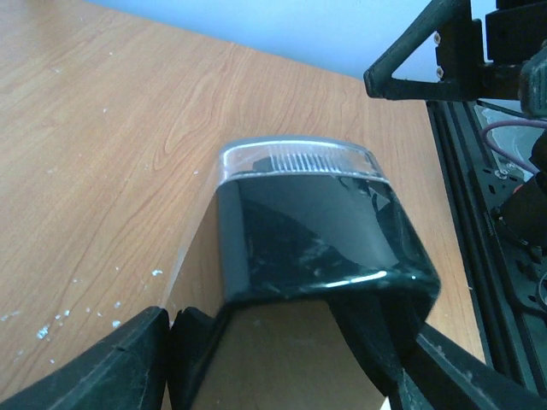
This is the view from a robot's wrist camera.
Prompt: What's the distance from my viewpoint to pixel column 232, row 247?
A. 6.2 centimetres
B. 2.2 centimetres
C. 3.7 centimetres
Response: A. 6.2 centimetres

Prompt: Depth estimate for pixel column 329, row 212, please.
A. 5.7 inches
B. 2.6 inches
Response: B. 2.6 inches

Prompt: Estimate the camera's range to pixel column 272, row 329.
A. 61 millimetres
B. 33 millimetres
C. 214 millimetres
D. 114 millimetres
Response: A. 61 millimetres

